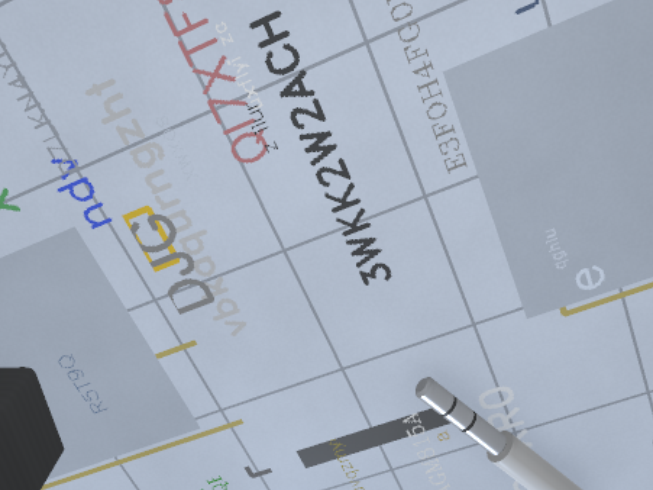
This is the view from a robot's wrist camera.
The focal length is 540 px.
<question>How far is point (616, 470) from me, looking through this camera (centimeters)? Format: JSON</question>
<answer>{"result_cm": 15}</answer>
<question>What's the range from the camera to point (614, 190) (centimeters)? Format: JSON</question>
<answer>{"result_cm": 13}</answer>
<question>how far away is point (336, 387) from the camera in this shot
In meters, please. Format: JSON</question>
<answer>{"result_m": 0.15}</answer>
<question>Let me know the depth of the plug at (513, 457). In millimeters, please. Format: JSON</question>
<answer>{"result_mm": 144}</answer>
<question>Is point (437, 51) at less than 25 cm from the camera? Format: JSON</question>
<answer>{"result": true}</answer>
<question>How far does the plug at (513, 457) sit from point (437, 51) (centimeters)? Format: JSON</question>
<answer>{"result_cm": 11}</answer>
